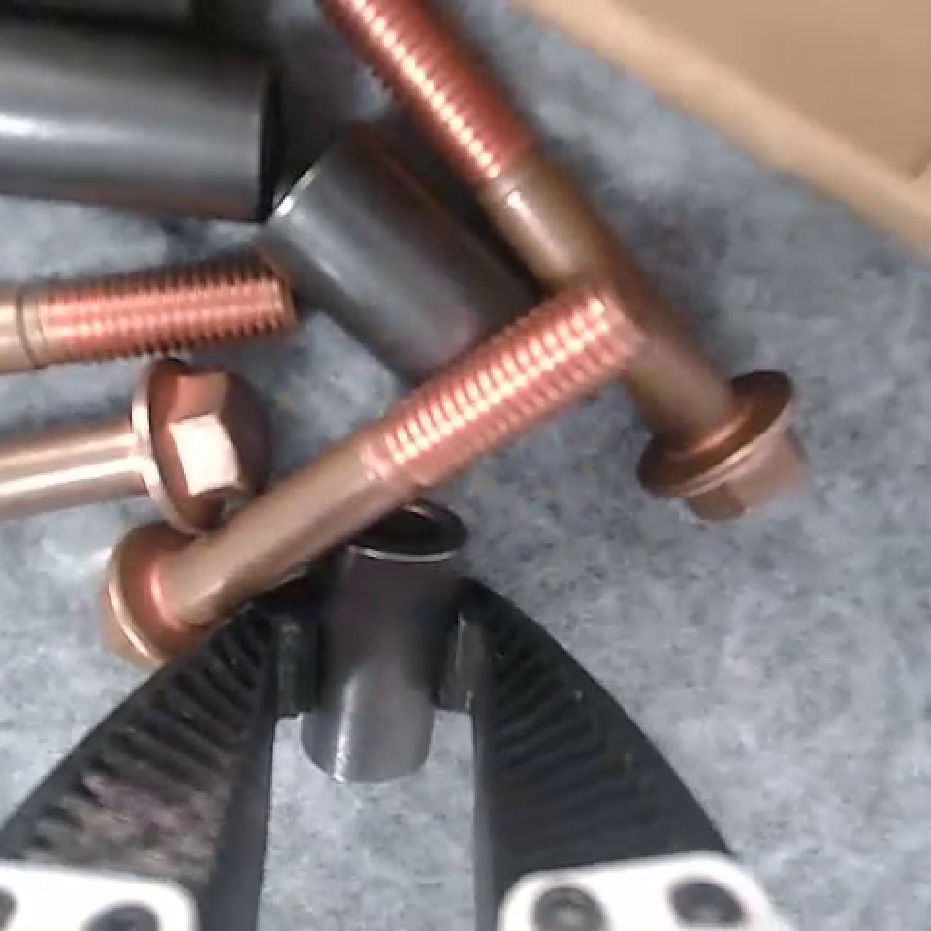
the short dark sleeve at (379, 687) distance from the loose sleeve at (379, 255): 55mm
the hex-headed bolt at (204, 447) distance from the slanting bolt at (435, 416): 30mm
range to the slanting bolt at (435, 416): 97mm
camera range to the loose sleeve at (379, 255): 96mm
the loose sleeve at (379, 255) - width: 18mm
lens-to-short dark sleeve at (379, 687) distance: 114mm
